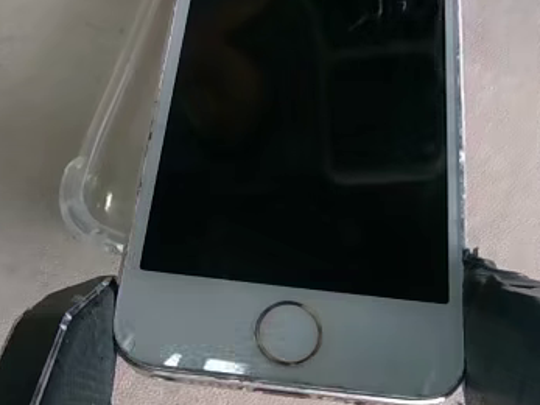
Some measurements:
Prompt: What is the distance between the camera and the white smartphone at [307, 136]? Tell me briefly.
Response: Estimated at 0.107m.

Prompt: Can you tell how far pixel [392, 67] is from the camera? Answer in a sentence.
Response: The camera is 0.113m from pixel [392, 67].

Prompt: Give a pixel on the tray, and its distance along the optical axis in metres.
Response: The camera can't see the tray from here.

